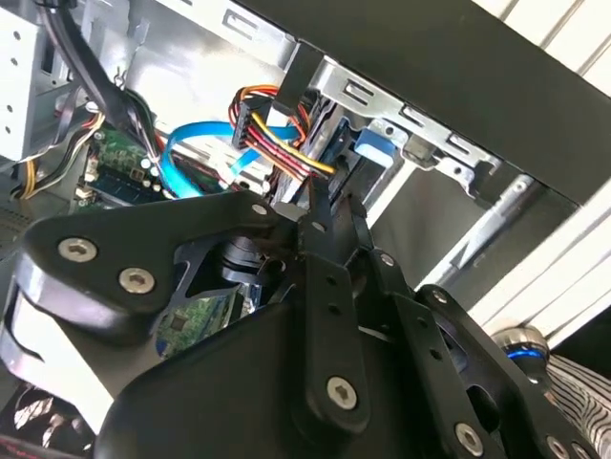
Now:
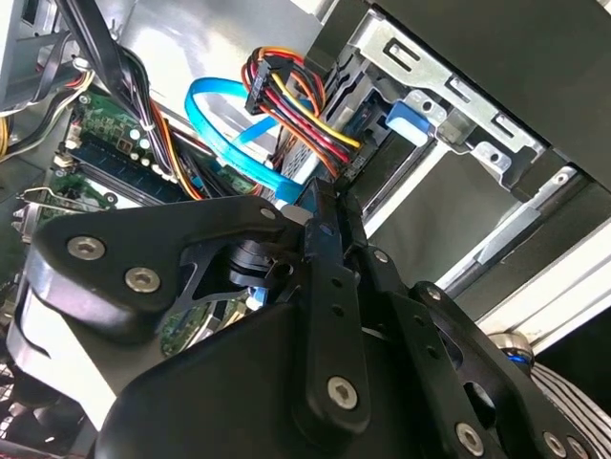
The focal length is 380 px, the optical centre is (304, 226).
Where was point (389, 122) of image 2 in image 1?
[357, 149]
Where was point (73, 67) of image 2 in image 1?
[87, 110]
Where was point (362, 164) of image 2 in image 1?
[337, 188]
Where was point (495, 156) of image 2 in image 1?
[459, 169]
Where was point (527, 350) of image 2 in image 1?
[542, 344]
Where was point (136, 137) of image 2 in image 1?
[147, 165]
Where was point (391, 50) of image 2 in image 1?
[348, 88]
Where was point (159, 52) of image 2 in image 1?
[163, 86]
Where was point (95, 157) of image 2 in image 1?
[112, 187]
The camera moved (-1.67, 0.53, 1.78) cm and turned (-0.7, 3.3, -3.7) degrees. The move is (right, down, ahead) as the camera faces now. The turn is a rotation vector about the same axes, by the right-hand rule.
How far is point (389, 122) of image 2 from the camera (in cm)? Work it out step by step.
Match in image 1: (357, 149)
Lens distortion: small
Corrected for the turn = (357, 149) rotated by (0.7, -3.3, 3.7) degrees = (340, 148)
Shift in x = 340 - 389 = -49 px
Pixels from centre = 340 - 304 = 36 px
Depth = (focal length * move right - pixels from centre * move ahead) / shift = (380 * (-1.67) - 36 * 1.78) / (-49) = (-634.6 - 64.08) / (-49) = -698.68 / (-49) = 14.3 cm
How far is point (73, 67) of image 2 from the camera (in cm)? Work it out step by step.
Match in image 1: (87, 110)
Lens distortion: small
Corrected for the turn = (87, 110) rotated by (0.7, -3.3, 3.7) degrees = (65, 86)
Shift in y = 86 - 67 = 19 px
Pixels from centre = 86 - 226 = -140 px
Depth = (focal length * move down - pixels from centre * move ahead) / shift = (380 * 0.53 - (-140) * 1.78) / 19 = (201.4 - (-249.2)) / 19 = 450.6 / 19 = 23.7 cm
